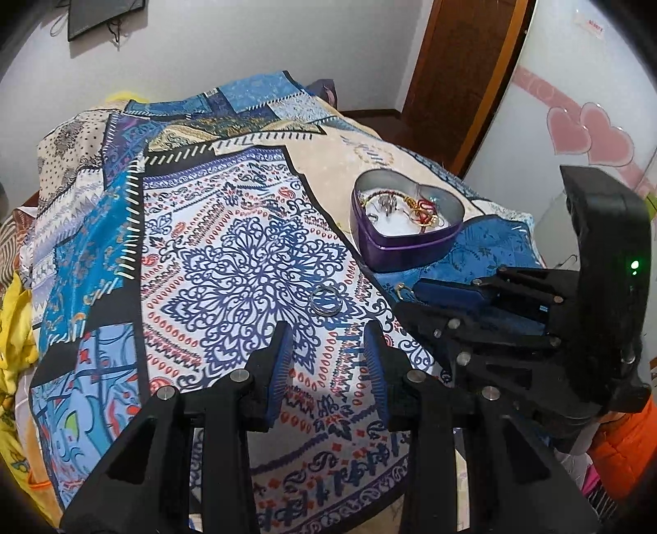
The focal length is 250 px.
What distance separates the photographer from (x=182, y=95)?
91.8cm

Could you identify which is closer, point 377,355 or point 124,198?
point 377,355

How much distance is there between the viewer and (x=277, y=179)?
0.24 meters

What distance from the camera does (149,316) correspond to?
0.13m

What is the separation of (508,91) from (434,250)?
1139 millimetres

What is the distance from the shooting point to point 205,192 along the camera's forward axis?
21.4cm

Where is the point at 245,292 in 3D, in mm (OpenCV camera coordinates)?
(-56, 18, 162)

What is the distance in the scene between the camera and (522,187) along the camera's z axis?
859 mm

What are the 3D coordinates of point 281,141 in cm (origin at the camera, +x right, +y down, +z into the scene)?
(-5.8, -14.9, 27.7)

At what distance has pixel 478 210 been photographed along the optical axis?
9.77 inches

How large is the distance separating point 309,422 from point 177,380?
71mm

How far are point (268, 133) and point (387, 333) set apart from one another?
262 millimetres

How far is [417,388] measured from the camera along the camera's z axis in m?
0.07

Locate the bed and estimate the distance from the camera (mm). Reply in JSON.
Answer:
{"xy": [246, 230], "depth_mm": 197}

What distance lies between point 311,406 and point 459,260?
0.529 feet

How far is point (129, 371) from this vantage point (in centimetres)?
9.6

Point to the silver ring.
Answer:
[327,301]

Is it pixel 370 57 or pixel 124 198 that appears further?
pixel 370 57

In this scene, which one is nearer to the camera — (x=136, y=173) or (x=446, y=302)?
(x=446, y=302)
